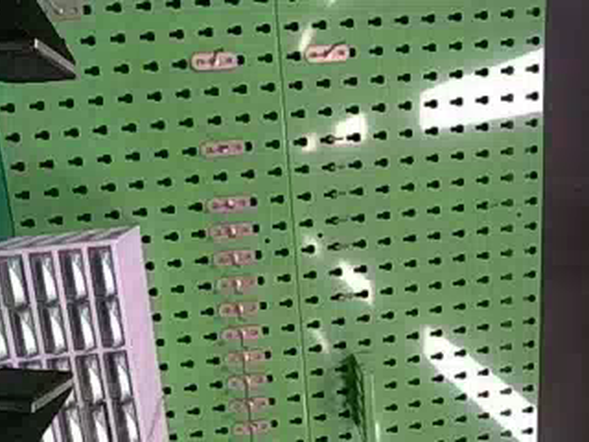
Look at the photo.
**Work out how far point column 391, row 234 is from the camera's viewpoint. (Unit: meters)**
It's about 0.775 meters away.

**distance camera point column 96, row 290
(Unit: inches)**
Around 21.9 inches.

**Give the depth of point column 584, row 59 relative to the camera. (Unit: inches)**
Roughly 74.5 inches.

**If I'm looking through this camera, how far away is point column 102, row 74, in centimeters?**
Maybe 65.6 centimeters.

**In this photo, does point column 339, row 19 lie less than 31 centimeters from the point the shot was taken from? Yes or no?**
No.

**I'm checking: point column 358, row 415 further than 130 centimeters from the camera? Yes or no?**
No.

